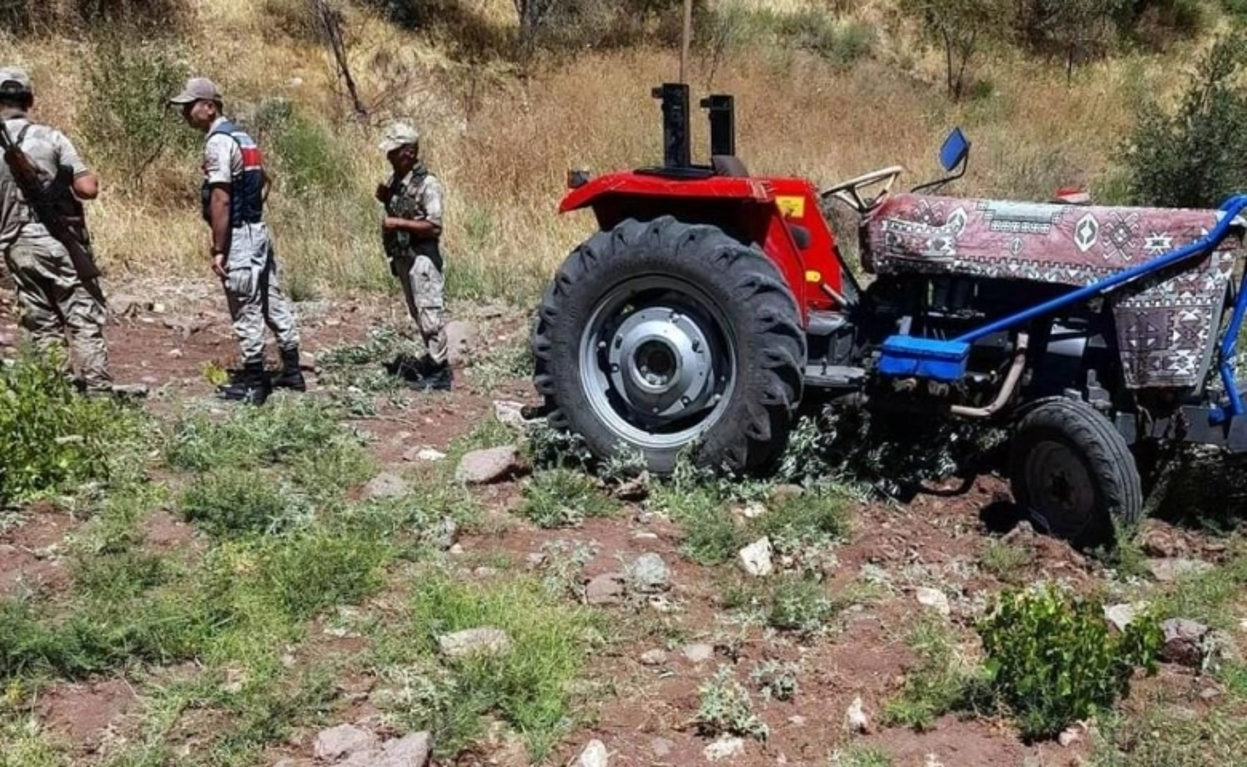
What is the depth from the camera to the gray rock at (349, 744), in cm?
312.7
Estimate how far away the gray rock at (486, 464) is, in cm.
497.7
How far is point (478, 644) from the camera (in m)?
3.54
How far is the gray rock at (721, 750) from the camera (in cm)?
318.8
